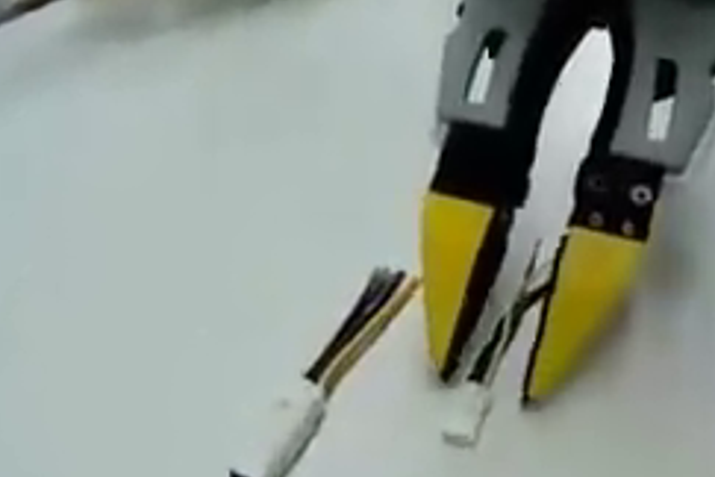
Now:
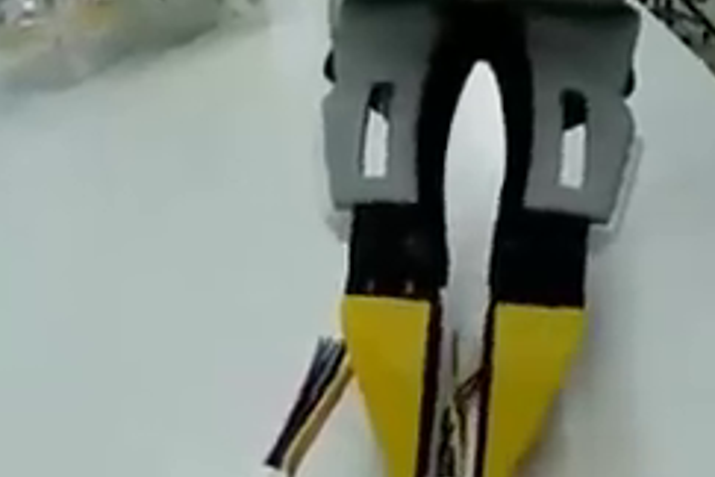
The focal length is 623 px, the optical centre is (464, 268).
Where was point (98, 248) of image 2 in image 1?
[168, 176]
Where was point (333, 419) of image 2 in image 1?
[381, 343]
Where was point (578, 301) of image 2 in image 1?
[645, 234]
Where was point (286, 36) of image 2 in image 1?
[377, 0]
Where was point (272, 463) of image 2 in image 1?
[310, 377]
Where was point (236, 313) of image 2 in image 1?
[297, 241]
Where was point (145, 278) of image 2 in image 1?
[211, 204]
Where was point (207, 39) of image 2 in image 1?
out of view
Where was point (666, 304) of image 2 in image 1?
out of view
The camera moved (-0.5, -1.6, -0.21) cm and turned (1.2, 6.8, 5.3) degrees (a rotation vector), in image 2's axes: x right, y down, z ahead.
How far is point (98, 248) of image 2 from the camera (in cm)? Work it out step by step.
In image 1: (168, 176)
Lens distortion: too large to triangulate
Depth by eye ≈ 27.3 cm
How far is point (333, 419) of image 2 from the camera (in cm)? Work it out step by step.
In image 1: (381, 343)
Lens distortion: small
Corrected for the turn = (381, 343) rotated by (-1.2, -6.8, -5.3) degrees = (312, 369)
Disparity in y = 369 - 419 = -50 px
Pixels from centre = 369 - 268 = 101 px
Depth = (focal length × move down - pixels from centre × move ahead) / disparity = (623 × (-1.6) - 101 × (-0.21)) / (-50) = (-996.8 - (-21.21)) / (-50) = -975.59 / (-50) = 19.5 cm
